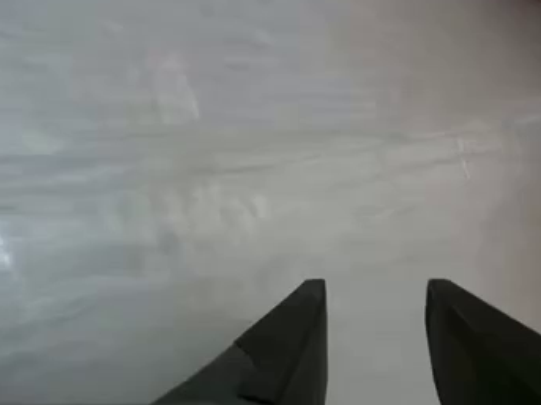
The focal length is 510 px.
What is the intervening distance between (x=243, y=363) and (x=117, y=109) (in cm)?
9.5

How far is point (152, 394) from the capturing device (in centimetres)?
13.0

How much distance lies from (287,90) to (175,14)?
0.048m

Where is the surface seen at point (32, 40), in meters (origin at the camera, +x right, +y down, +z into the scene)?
(-0.058, -0.040, 0.134)

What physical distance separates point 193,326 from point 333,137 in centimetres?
9.7

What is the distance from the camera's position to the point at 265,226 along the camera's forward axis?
169mm

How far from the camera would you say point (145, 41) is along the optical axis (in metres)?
0.156

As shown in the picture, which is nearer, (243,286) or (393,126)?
(243,286)

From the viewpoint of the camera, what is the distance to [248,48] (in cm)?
18.4

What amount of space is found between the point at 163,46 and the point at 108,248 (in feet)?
0.213

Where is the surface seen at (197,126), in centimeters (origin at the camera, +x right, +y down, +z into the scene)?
(-2.2, -2.3, 16.1)

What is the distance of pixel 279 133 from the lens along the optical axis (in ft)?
0.602

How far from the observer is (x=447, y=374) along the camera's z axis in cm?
8.8

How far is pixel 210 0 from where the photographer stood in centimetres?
17.7

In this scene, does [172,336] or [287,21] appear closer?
[172,336]

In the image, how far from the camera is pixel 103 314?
0.127 meters

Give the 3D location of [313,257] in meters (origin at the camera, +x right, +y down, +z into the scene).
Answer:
(0.015, 0.019, 0.179)

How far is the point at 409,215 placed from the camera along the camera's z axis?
0.225 metres

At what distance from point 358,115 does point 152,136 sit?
0.101m

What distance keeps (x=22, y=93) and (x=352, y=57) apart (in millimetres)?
141
